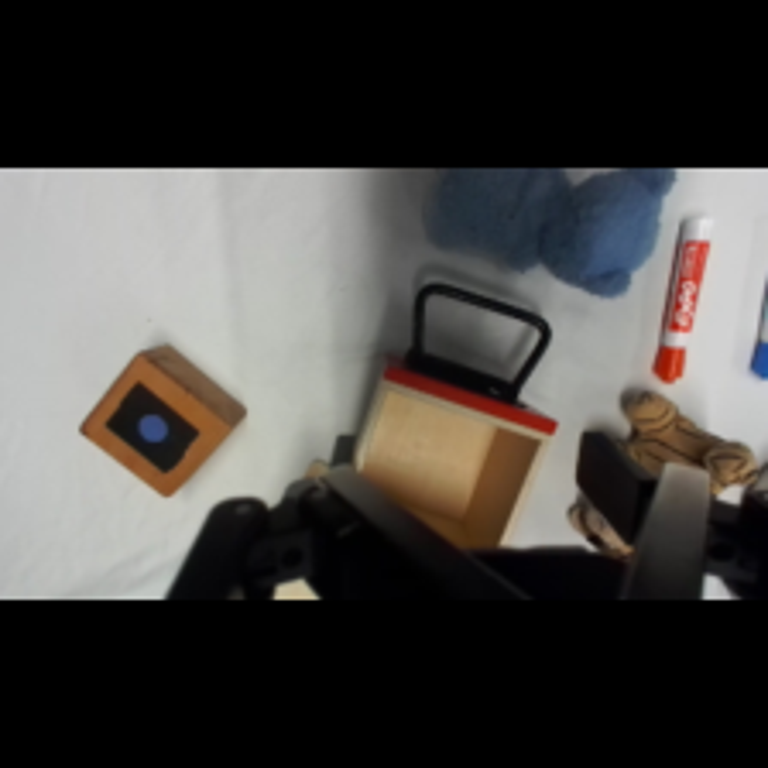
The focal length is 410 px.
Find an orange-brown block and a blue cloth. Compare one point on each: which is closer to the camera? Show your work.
Orange-brown block: at (162, 416), depth ≈ 32.5 cm
Blue cloth: at (594, 234), depth ≈ 24.1 cm
Comparison: 24.1 < 32.5
Closer: blue cloth
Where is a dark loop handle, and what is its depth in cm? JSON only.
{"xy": [426, 365], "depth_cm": 32.8}
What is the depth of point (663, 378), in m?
0.33
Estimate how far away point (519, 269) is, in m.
0.31
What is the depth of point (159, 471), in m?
0.34
